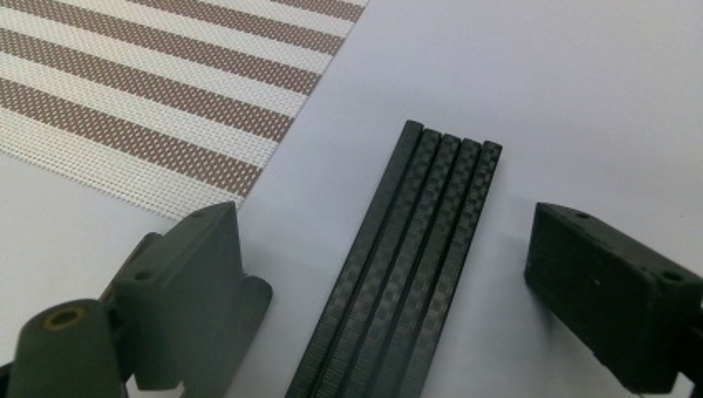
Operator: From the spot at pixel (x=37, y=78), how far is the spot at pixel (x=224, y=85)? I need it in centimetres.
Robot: 7.3cm
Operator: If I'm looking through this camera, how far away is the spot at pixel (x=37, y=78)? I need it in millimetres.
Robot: 137mm
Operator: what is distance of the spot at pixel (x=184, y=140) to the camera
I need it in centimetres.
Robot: 12.2cm
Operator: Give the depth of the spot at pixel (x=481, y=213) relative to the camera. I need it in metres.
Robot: 0.109m
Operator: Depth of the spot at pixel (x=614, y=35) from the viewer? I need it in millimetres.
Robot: 147mm
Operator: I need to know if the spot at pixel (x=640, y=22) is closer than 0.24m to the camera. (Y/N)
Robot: Y
